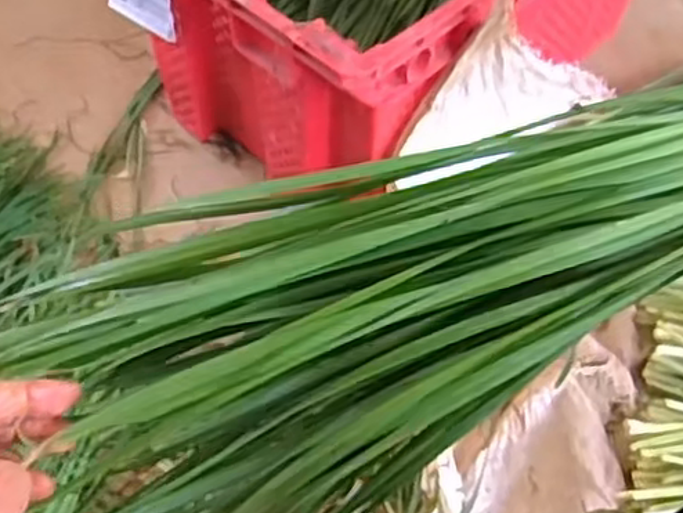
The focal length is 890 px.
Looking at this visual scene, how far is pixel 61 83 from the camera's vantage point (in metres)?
1.196

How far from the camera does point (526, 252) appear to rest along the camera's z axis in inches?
14.28

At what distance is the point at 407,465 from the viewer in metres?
0.424

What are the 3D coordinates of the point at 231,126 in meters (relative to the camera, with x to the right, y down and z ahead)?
(-0.139, -0.163, 1.124)

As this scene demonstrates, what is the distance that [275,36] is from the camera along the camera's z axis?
0.809 meters

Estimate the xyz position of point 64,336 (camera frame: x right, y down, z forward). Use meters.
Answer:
(-0.123, 0.036, 0.390)

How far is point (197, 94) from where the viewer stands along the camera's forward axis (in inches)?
41.55

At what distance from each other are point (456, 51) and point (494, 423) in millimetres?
377

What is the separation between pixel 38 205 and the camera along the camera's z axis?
41.07 inches

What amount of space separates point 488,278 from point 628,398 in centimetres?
60.9

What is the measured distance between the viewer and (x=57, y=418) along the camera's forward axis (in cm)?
37.0

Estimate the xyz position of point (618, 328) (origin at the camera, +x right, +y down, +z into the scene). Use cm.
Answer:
(30.6, 8.0, 98.1)

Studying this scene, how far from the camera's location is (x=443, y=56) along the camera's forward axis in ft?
2.865

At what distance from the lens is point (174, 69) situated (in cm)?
107.6
